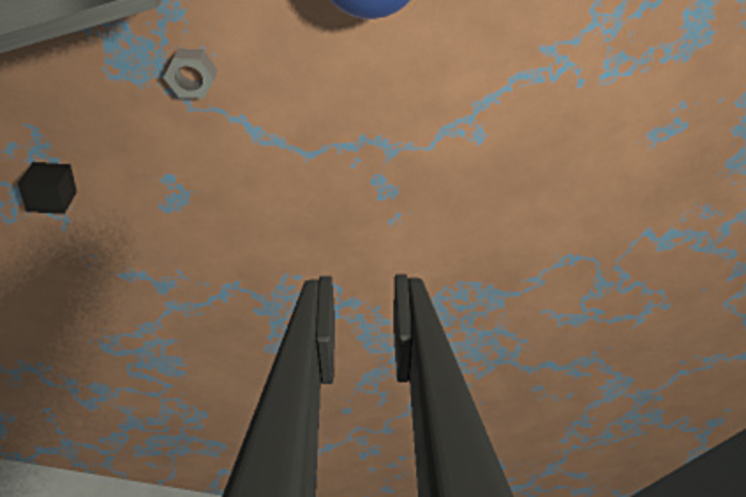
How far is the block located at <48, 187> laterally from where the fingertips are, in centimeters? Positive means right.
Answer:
-20.3
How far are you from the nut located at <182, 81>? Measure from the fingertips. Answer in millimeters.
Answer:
273
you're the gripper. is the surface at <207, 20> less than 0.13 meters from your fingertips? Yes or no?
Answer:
No.
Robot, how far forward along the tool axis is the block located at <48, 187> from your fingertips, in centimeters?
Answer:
21.1
